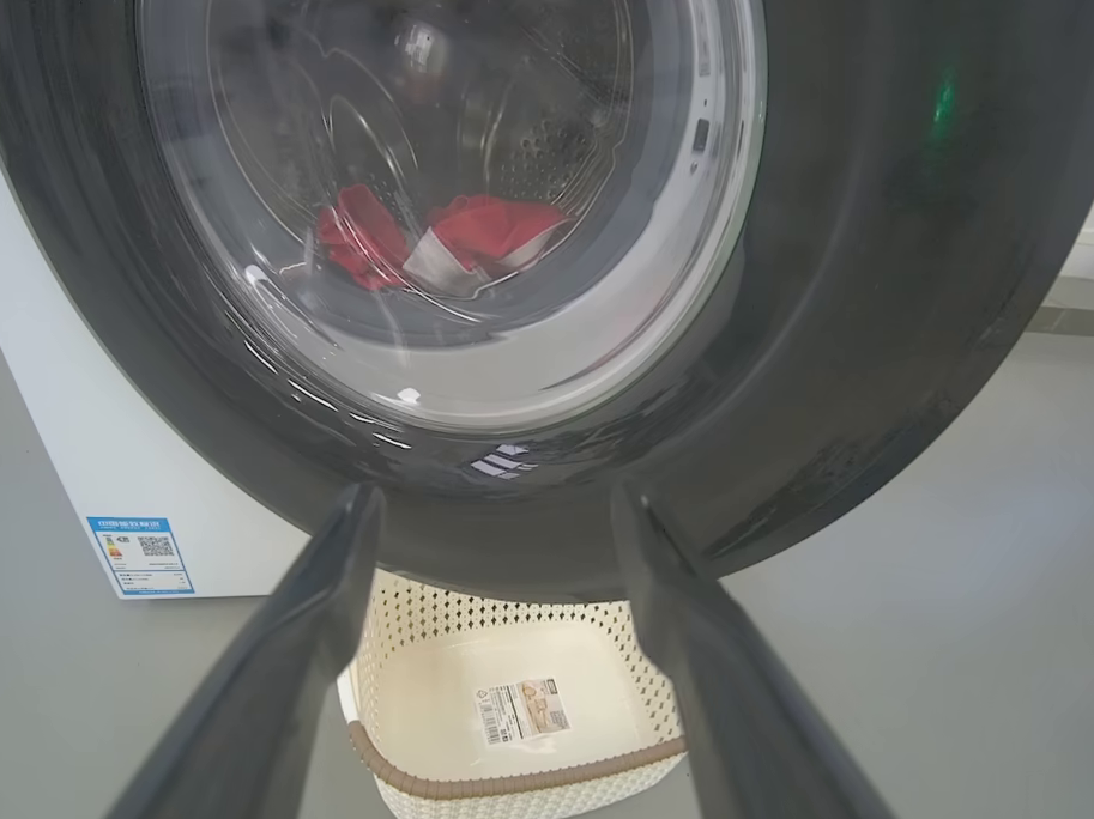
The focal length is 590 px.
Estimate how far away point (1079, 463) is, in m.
0.865
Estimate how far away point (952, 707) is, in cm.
54.9
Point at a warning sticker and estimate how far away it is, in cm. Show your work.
Location: (521, 708)
Opposite edges: (480, 718), (561, 701)
Size in the image = sqrt((561 - 480)**2 + (718 - 701)**2) = 83 px
Actual size ~ 7.4 cm
Depth = focal length * actual size / size in the image = 590 * 7.4 / 83 = 52.6 cm
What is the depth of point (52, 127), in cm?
28.3
